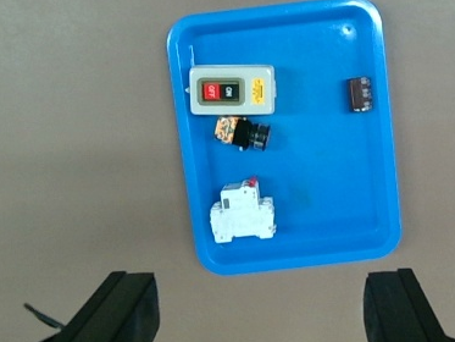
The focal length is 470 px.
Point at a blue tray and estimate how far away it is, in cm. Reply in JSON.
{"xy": [327, 166], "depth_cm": 61.9}
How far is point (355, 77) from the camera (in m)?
0.61
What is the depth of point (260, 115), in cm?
61.1
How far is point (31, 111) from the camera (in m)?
0.61
